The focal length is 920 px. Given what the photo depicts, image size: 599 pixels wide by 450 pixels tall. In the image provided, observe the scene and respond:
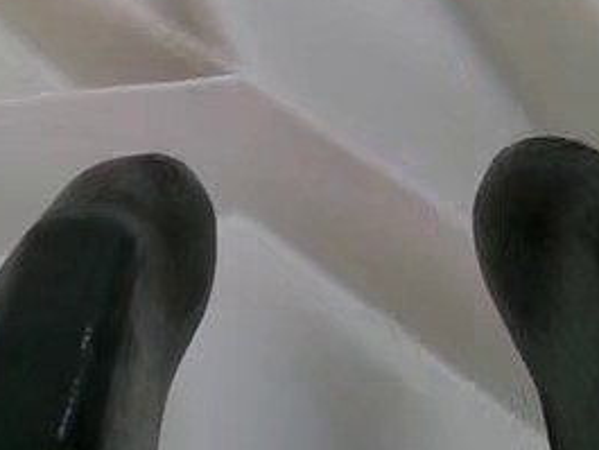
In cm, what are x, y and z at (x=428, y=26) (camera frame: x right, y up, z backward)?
(2.3, 3.6, -16.2)

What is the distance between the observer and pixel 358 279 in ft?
0.418

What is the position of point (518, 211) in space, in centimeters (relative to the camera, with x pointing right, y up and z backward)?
(2.1, 0.2, -8.8)

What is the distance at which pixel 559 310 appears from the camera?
0.082 metres

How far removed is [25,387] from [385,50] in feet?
0.357

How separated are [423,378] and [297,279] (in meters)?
0.021

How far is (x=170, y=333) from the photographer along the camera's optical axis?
0.083 metres

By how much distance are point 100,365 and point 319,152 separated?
6.8 cm

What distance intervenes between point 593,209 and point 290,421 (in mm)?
52

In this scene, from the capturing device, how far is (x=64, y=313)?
0.214 ft

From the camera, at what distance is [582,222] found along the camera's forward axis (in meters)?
0.079

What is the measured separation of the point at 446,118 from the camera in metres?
0.147

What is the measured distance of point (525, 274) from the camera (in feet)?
0.288

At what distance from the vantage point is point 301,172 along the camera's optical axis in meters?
0.128

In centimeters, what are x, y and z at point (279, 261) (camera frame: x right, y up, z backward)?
(-0.3, -0.5, -12.9)

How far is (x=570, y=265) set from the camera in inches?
3.15
